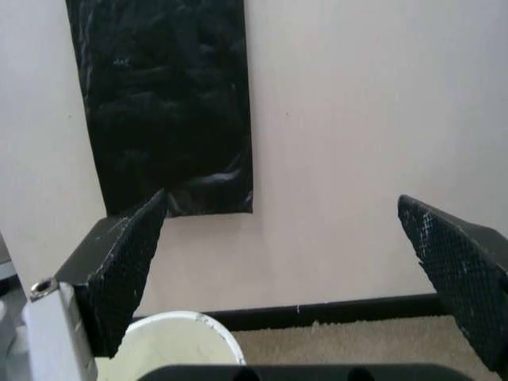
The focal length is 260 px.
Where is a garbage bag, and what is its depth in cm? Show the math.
Pixel: (163, 63)
Edge pixels: (85, 110), (248, 101)
Size in pixels = sqrt((248 - 85)^2 + (110 - 101)^2) = 163 px
Real size: about 32.5 cm
Depth = focal length * real size / size in pixels = 260 * 32.5 / 163 = 51.8 cm
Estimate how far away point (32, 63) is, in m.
0.552
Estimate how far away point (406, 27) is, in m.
0.495
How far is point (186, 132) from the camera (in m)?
0.526
